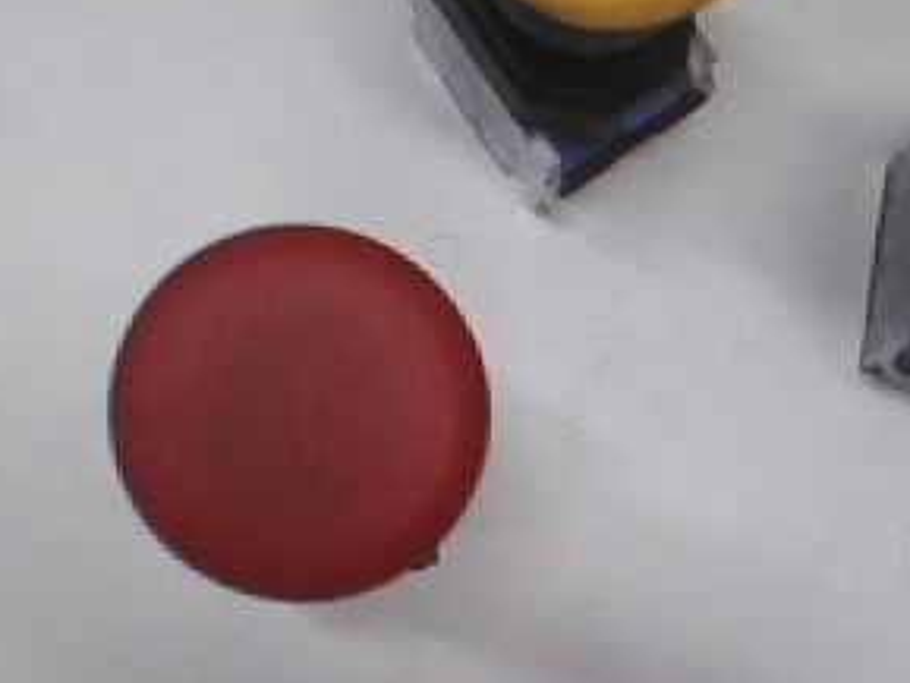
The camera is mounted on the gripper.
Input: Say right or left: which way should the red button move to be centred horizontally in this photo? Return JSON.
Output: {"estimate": "right"}
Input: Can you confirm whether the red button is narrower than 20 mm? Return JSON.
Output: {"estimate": false}
